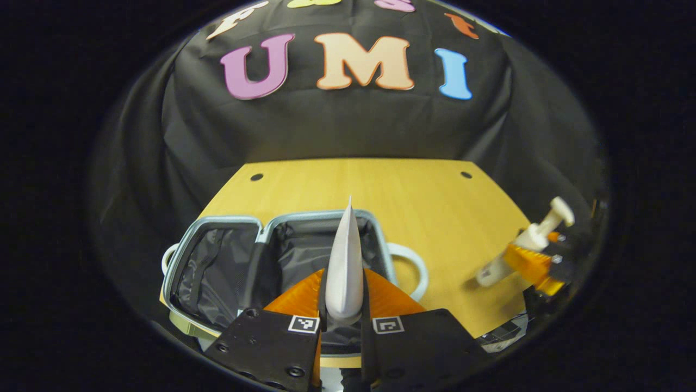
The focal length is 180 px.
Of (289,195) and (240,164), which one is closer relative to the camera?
(289,195)

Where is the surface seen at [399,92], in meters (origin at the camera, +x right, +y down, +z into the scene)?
(0.186, -0.436, 0.491)

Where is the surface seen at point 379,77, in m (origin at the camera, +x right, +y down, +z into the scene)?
(0.111, -0.475, 0.449)

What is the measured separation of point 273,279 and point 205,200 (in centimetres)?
79.8

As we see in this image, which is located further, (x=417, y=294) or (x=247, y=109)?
(x=247, y=109)

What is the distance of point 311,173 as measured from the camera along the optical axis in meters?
0.618

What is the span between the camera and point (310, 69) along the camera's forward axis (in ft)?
1.356

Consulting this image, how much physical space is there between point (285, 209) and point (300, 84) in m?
0.474

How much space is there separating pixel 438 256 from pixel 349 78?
0.645 m

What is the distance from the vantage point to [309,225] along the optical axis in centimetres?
34.7

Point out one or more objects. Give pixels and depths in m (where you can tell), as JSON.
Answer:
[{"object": "suitcase", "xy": [217, 271], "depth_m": 0.257}, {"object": "white tube", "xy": [343, 267], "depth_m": 0.102}, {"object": "tilted white pump bottle", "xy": [535, 237]}, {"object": "wooden table", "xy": [348, 185], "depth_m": 0.554}, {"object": "pale loop handle", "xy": [416, 267], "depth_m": 0.307}]

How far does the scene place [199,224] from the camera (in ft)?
1.040

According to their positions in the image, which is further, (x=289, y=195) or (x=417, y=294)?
(x=289, y=195)

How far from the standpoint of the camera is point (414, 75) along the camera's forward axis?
43.4 cm

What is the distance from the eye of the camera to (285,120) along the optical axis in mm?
557

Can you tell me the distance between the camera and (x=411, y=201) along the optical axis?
0.480 metres

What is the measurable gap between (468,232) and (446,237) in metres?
0.076

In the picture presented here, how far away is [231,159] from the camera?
2.156 ft
